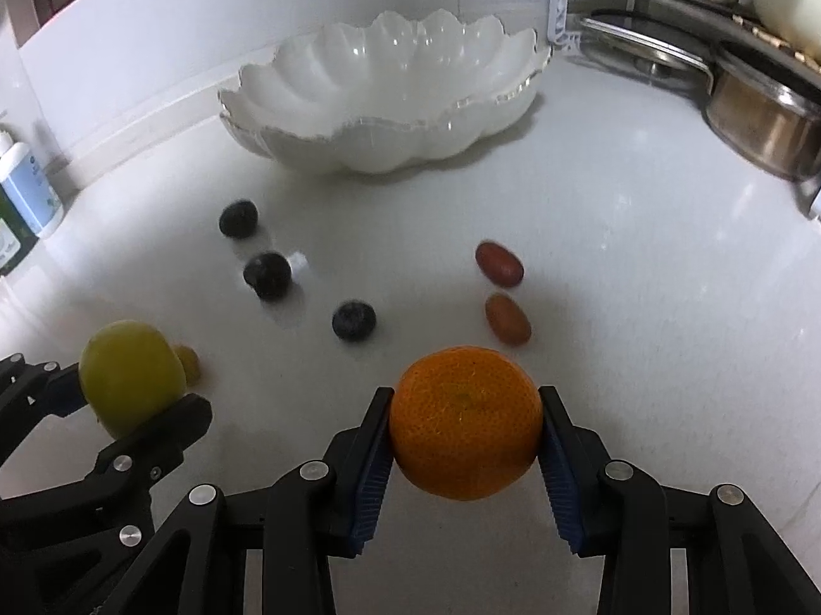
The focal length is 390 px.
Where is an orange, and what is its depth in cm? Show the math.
Position in the image: (464, 411)
Edges: (390, 408), (539, 437)
Size in the image = √((539 - 390)² + (437 - 408)²) = 152 px
True size ≈ 3.9 cm
Distance from the camera = focal length · true size / size in the image = 390 · 3.9 / 152 = 10.0 cm
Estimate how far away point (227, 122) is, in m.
0.214
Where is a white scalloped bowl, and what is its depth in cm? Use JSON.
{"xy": [397, 92], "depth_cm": 34.8}
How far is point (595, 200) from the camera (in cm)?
25.6
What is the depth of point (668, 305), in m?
0.202
